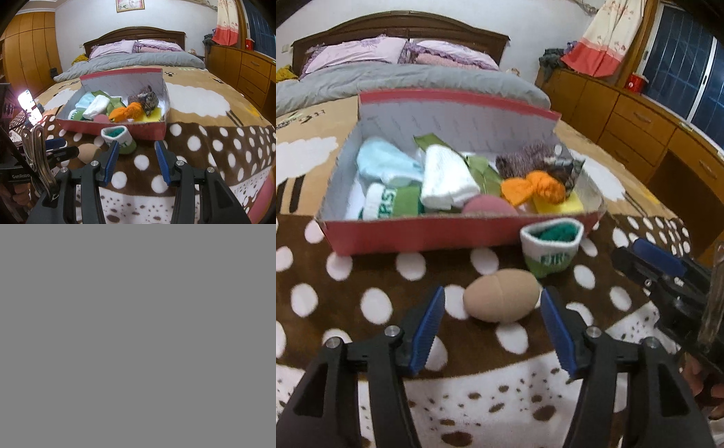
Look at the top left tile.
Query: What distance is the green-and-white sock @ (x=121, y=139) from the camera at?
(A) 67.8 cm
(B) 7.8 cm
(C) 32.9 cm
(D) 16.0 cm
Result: D
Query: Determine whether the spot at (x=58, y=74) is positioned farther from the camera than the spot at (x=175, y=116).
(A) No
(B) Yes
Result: B
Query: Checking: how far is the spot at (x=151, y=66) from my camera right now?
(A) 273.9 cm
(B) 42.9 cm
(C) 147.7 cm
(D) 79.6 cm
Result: D
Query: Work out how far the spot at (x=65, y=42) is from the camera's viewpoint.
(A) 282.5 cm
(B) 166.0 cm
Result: B
